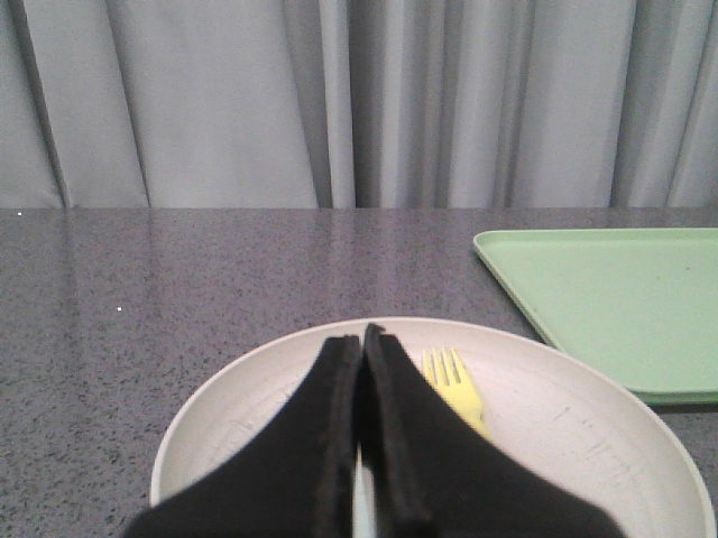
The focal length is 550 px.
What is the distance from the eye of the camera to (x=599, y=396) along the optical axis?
255 mm

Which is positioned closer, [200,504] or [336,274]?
[200,504]

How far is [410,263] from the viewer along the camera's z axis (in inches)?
18.73

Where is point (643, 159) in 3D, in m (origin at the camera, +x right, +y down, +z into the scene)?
(0.335, -0.100, 0.655)

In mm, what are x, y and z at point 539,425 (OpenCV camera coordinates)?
(85, 86, 262)

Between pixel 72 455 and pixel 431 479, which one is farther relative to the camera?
pixel 72 455

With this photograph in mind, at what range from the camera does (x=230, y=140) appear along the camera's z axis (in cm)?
62.2

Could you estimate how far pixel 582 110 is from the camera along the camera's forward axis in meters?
0.628

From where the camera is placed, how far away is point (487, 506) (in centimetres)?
6.0

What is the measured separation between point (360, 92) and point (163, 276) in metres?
0.315

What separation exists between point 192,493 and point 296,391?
0.103ft

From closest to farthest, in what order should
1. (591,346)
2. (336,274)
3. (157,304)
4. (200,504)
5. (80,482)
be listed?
(200,504), (80,482), (591,346), (157,304), (336,274)

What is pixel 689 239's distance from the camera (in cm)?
52.5

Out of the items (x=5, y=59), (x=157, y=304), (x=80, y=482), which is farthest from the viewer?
(x=5, y=59)

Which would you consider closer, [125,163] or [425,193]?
[125,163]

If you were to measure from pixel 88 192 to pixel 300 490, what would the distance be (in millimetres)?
649

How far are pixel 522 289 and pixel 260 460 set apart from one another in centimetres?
37.3

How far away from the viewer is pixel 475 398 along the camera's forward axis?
272 mm

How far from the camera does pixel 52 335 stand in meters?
0.349

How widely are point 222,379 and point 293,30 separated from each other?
44.8cm

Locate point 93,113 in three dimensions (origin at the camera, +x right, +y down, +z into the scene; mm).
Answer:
(-287, -141, 598)

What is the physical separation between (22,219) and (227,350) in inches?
15.72

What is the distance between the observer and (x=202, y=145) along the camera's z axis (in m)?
0.623
